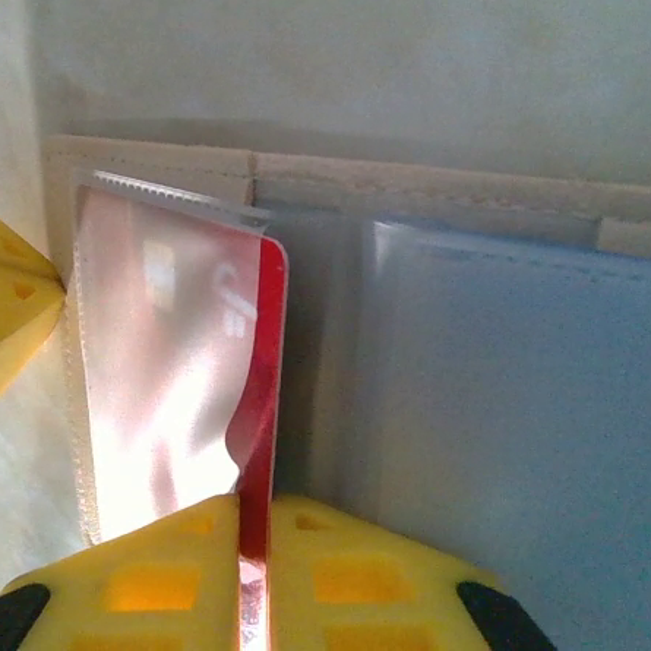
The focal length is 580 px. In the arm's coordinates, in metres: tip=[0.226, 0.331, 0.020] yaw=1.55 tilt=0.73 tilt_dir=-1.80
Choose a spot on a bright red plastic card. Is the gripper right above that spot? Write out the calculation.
Bright red plastic card: at (274, 373)
Spot straight below the gripper: (277, 504)
Gap right in the image ≈ 0.003 m
Gap up in the image ≈ 0.028 m
Image right, in the arm's axes = (cos(yaw), sin(yaw)) = (cos(1.55), sin(1.55)) = (0.021, 1.000)
Image up, in the arm's axes = (-sin(yaw), cos(yaw)) = (-1.000, 0.021)
Move = gap right × image right + gap up × image up = 0.003 × (0.021, 1.000) + 0.028 × (-1.000, 0.021) = (-0.028, 0.004) m
Target = tip + move = (0.226, 0.331) + (-0.028, 0.004) = (0.198, 0.335) m
Length of the move = √((-0.028)² + 0.004²) = 0.028 m
Lined up (within 0.02 m)? 0.028 ≥ 0.02, so no
